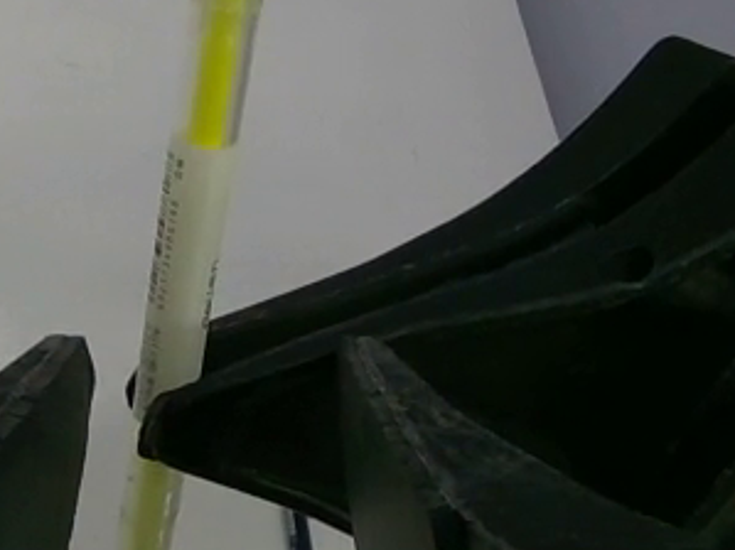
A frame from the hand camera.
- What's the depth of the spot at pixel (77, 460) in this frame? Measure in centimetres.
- 13.9 centimetres.
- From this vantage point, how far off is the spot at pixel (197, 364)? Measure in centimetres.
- 15.5 centimetres.
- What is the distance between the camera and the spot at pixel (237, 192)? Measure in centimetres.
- 48.1 centimetres.
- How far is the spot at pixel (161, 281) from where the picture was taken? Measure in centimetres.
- 14.6 centimetres.
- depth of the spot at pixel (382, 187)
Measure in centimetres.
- 57.8 centimetres.
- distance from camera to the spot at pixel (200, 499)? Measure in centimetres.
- 41.5 centimetres.
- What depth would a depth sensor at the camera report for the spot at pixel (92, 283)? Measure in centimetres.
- 39.8 centimetres.
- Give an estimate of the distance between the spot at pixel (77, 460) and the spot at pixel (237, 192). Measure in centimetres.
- 35.0 centimetres.
